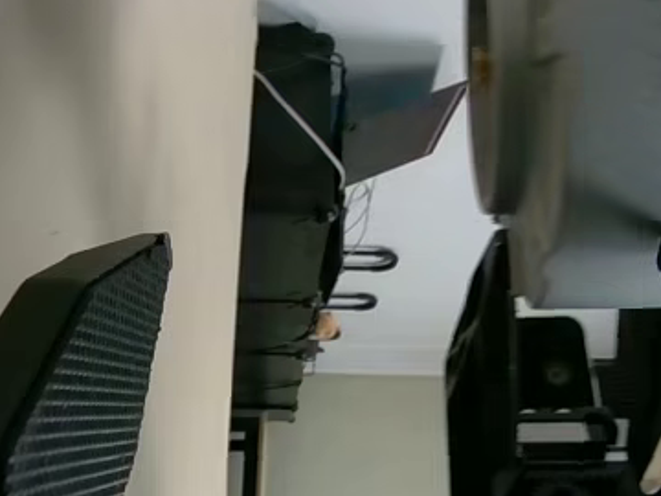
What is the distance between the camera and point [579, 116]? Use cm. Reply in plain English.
Approximately 9.4 centimeters.
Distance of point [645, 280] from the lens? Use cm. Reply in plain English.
Approximately 10.7 centimeters.
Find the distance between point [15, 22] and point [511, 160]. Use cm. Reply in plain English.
Roughly 10.0 centimeters.
